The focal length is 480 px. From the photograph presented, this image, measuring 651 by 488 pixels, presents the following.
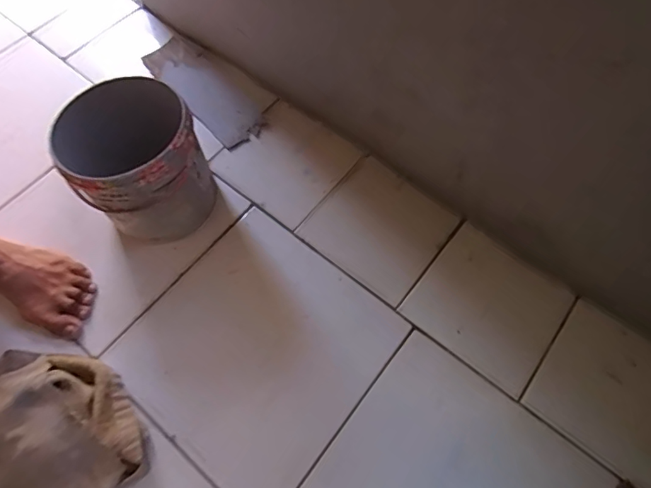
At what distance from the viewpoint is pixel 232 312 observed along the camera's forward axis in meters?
0.74

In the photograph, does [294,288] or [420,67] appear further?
[294,288]

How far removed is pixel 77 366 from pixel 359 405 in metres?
0.38

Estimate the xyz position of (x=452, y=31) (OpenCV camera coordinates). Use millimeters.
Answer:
(148, -249, 536)

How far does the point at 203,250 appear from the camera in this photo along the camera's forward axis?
77.1 cm

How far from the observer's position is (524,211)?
69.2cm

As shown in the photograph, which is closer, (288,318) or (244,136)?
(288,318)

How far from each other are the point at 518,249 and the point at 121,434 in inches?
23.82

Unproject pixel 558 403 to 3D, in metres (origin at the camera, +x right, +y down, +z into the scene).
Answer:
(0.313, 0.211, 0.658)

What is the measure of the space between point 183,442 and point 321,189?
0.42 meters

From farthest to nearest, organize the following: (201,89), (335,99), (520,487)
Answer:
(201,89)
(335,99)
(520,487)

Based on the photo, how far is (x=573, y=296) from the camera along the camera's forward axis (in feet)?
2.31

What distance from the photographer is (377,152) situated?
0.83m

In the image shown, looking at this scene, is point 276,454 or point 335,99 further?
point 335,99

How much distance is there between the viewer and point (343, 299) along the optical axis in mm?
735

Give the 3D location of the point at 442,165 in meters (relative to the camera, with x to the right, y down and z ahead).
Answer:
(0.183, -0.125, 0.739)

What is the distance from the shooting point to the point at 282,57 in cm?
82.0

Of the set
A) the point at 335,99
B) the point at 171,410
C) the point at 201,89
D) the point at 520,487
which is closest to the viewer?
the point at 520,487

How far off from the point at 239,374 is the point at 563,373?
451 millimetres

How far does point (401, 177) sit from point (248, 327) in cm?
34.8

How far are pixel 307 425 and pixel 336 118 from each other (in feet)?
1.62

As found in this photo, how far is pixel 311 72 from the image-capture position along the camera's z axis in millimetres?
794

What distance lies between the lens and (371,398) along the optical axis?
684mm
